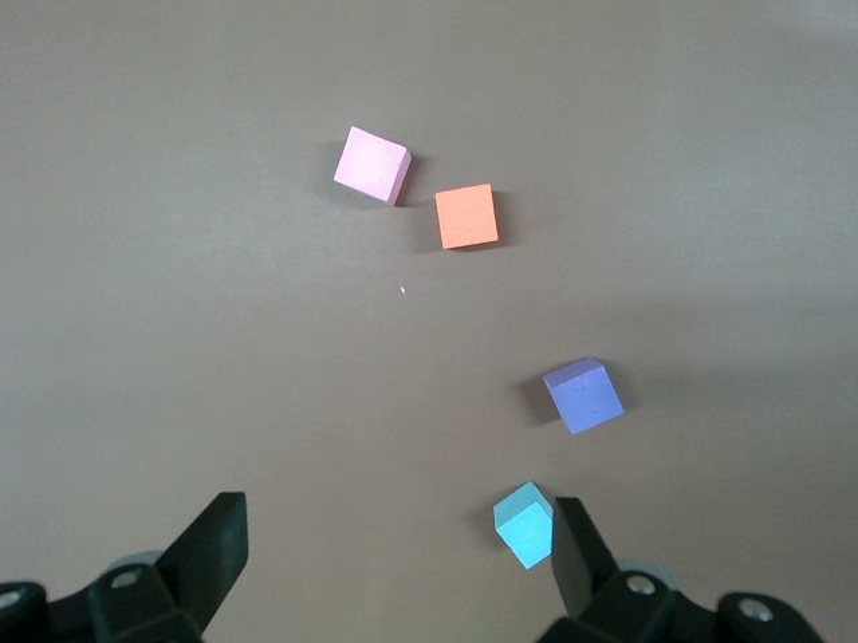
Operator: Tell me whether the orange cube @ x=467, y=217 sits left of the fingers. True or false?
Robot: false
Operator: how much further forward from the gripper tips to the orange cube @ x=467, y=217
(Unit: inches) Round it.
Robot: About 16 in, forward only.
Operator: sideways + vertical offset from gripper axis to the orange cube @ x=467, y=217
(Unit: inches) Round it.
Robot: Move the gripper 2 in right and 6 in up.
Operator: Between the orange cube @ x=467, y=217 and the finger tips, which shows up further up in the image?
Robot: In the image, the orange cube @ x=467, y=217 appears further up.
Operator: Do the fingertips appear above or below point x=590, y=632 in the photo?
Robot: The fingertips appear above point x=590, y=632 in the photo.
